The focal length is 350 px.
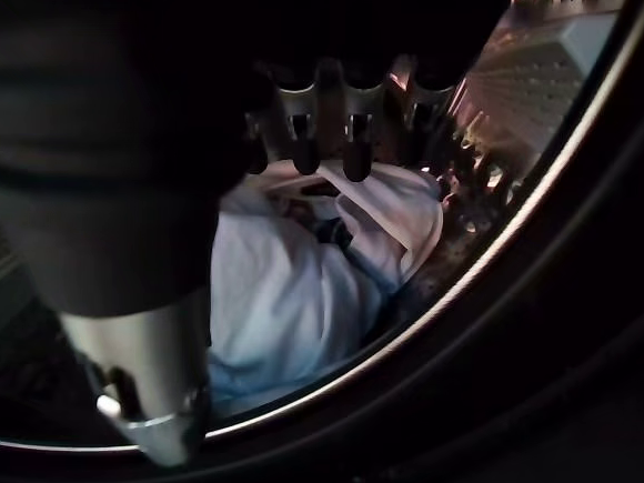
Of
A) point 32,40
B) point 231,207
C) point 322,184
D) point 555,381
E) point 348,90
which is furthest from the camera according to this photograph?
point 322,184

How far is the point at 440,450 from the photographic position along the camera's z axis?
0.347 feet

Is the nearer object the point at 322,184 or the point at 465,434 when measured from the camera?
the point at 465,434

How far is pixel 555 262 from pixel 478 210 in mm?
222

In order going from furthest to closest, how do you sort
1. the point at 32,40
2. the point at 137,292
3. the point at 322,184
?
the point at 322,184
the point at 137,292
the point at 32,40

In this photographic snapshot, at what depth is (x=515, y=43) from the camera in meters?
0.209

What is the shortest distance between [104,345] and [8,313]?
29.0 centimetres

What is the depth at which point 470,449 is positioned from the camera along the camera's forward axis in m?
0.103

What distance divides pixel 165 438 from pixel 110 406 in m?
0.015

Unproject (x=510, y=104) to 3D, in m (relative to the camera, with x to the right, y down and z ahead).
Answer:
(0.134, -0.097, 0.259)

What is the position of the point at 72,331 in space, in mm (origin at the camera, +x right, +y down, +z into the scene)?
(-47, 17, 64)

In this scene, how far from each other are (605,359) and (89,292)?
110mm

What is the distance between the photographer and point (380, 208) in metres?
0.271

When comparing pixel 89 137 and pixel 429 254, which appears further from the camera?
pixel 429 254

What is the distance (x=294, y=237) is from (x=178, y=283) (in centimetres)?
18.3

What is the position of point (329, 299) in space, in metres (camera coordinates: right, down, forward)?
(0.005, 0.038, 0.228)

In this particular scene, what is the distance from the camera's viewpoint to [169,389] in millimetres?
74

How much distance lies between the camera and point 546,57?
0.176 m

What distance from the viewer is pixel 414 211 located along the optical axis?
26.9 centimetres

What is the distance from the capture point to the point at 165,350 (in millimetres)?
68

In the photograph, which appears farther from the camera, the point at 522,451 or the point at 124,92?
the point at 522,451

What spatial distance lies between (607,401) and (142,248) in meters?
0.118

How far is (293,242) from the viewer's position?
241 mm
